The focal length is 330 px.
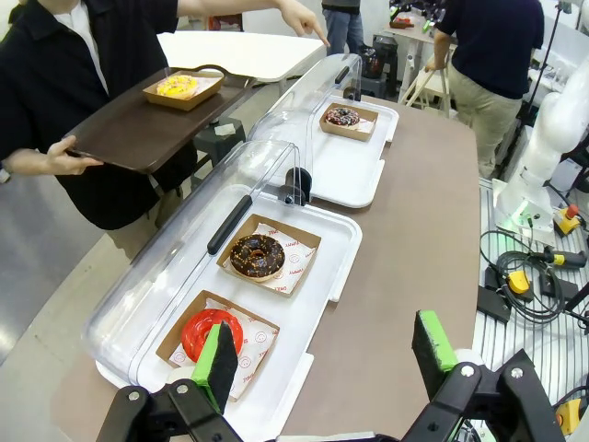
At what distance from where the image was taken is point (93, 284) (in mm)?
1529

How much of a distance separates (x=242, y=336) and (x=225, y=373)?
1.147ft

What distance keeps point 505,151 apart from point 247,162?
7.741 feet

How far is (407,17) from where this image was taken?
200.2cm

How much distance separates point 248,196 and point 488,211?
2.686ft

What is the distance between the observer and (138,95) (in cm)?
60.8

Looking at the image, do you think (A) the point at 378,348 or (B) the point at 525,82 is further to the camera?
(B) the point at 525,82

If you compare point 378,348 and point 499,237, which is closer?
point 378,348

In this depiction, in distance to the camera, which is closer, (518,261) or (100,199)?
(100,199)

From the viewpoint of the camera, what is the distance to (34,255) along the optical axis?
5.220ft

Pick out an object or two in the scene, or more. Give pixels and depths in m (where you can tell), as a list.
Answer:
- red donut (204, 331)
- chocolate donut (258, 254): 0.563 m

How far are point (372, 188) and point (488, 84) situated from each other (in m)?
0.793

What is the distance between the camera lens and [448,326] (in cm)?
51.3

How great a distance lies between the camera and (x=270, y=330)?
48.5cm

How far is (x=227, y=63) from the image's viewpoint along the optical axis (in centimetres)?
128.5

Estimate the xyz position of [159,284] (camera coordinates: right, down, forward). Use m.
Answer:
(-0.154, 0.067, 0.359)

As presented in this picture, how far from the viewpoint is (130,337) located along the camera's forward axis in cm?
31.4

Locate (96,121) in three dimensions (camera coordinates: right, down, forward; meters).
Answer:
(-0.380, -0.201, 0.540)
